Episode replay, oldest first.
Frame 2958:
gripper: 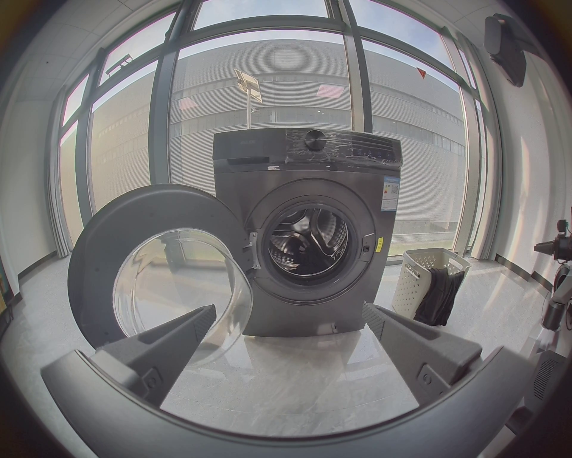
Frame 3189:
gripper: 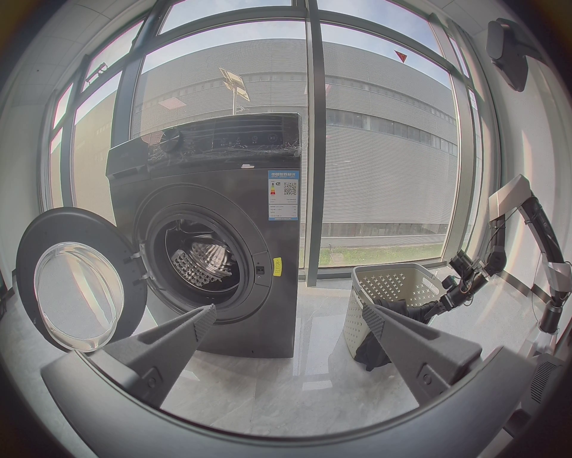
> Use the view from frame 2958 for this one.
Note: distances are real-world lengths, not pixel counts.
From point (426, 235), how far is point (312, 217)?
approx. 1360 millimetres
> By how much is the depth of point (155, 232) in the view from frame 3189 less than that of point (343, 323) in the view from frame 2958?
250 millimetres
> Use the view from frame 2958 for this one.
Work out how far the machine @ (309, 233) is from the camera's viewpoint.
approx. 778 millimetres
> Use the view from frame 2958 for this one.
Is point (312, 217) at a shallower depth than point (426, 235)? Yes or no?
yes
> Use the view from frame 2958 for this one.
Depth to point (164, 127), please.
approx. 875 millimetres
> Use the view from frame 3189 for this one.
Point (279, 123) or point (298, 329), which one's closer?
point (279, 123)
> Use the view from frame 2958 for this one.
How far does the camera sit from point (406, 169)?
approx. 1021 millimetres
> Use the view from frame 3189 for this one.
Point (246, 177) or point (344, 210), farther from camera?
point (344, 210)
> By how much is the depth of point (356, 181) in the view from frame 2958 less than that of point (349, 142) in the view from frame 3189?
449 millimetres
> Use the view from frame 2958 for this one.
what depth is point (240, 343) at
approx. 609 millimetres
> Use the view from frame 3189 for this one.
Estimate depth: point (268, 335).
approx. 476 millimetres
